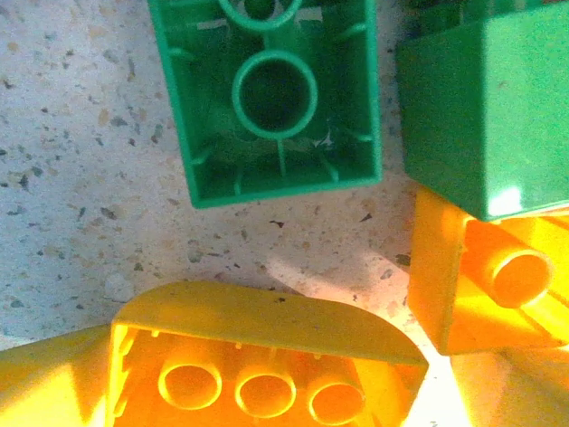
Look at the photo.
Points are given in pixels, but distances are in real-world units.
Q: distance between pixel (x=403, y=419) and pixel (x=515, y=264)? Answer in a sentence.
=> That's roughly 41 millimetres.
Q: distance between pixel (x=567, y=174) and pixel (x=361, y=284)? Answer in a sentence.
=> That's roughly 52 millimetres.
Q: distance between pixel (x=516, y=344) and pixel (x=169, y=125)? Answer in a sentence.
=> That's roughly 87 millimetres.
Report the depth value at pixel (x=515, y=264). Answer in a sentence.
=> It's roughly 73 millimetres from the lens.
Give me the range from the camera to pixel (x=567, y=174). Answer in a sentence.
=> I'd estimate 51 millimetres.
